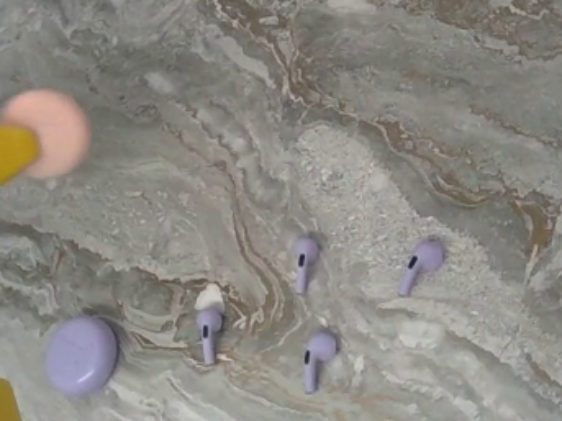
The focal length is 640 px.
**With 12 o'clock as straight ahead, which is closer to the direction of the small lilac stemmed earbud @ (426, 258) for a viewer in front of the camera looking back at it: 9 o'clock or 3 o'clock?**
9 o'clock

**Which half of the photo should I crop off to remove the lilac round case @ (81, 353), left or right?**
Left

